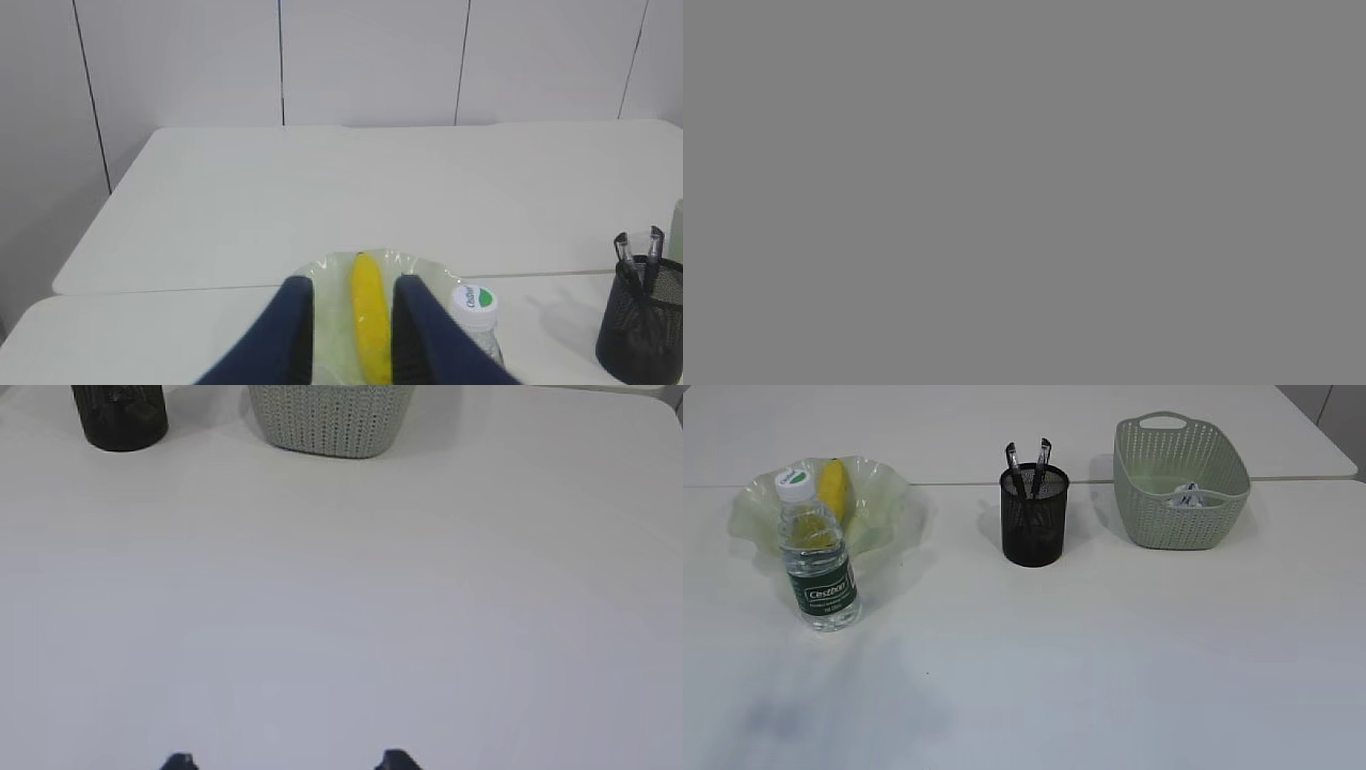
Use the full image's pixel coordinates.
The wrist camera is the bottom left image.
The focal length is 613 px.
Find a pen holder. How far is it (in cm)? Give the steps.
Position in the image: (117, 403)
Edge pixels: (78, 407), (166, 407)
Apparent size = 166 − 78 = 88 px
Real size ≈ 7.9 cm
Distance from the camera = focal length × real size ÷ apparent size = 613 × 7.9 ÷ 88 = 55.0 cm
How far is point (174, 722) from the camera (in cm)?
38.7
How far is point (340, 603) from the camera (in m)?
0.452
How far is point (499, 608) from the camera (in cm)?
44.9
